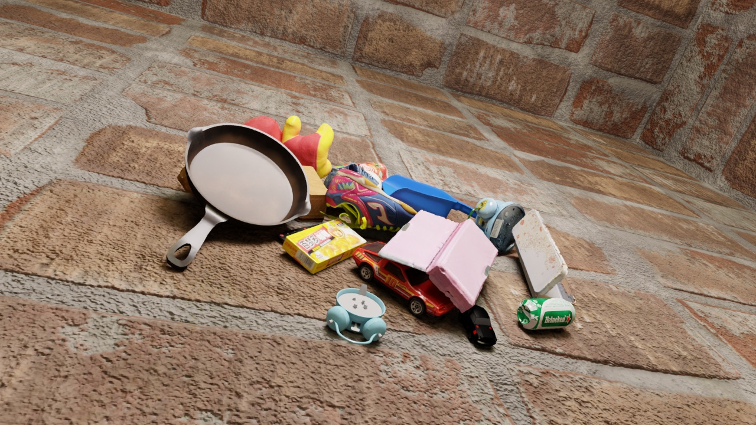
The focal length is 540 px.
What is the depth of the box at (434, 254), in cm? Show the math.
Opposite edges: (386, 243), (475, 304)
Physical size across the view ≈ 18.8 cm
Size in the image = √((475 − 386)² + (304 − 243)²) = 108 px
Distance from the camera = focal length × physical size / size in the image = 540 × 18.8 / 108 = 94.0 cm
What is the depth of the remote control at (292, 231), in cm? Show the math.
Opposite edges: (280, 243), (318, 224)
Physical size across the view ≈ 7.6 cm
Size in the image = √((318 − 280)² + (243 − 224)²) = 42 px
Distance from the camera = focal length × physical size / size in the image = 540 × 7.6 / 42 = 97.7 cm
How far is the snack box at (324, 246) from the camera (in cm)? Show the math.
Opposite edges: (282, 248), (366, 241)
Physical size across the view ≈ 14.7 cm
Size in the image = √((366 − 282)² + (248 − 241)²) = 84 px
Distance from the camera = focal length × physical size / size in the image = 540 × 14.7 / 84 = 94.5 cm
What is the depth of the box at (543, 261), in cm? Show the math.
Opposite edges: (533, 209), (565, 299)
Physical size across the view ≈ 19.1 cm
Size in the image = √((565 − 533)² + (299 − 209)²) = 96 px
Distance from the camera = focal length × physical size / size in the image = 540 × 19.1 / 96 = 107.4 cm
